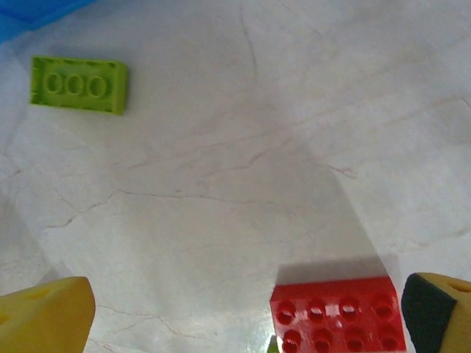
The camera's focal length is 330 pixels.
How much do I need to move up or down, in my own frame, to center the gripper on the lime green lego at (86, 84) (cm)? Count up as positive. 3.2
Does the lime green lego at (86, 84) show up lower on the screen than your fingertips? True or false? false
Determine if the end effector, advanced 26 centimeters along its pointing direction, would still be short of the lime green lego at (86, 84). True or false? false
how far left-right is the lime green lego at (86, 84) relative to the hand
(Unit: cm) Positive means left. 10.0
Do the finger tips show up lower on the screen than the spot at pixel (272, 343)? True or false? false
